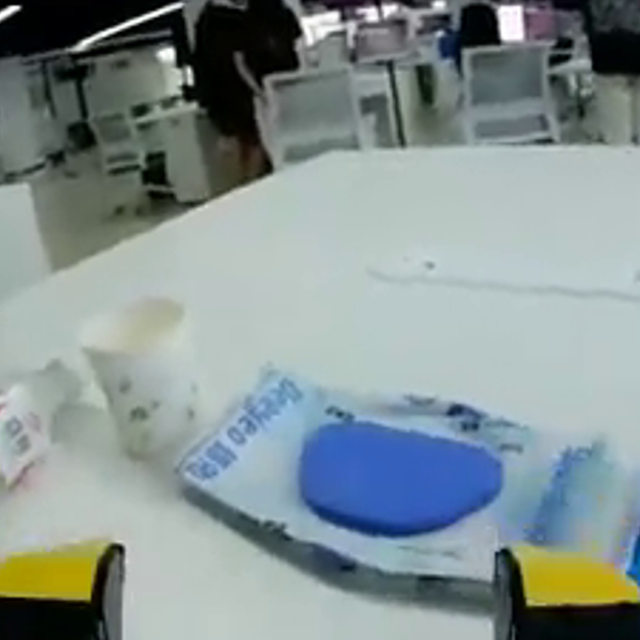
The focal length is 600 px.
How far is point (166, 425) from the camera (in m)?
0.353
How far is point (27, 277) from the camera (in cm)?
212.8
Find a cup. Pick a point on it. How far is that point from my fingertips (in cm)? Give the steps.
Where the fingertips would meet: pixel (349, 535), depth ≈ 12.8 cm
Cup: pixel (143, 362), depth ≈ 32.9 cm
Forward = object depth - fingertip depth = 32.9 - 12.8 = 20.1 cm
Right of the fingertips ≈ -9.9 cm
Down from the fingertips ≈ -1.5 cm
Total distance = sqrt(forward^2 + right^2 + down^2) = sqrt(20.1^2 + (-9.9)^2 + (-1.5)^2) = 22.5 cm
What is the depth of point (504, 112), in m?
2.641
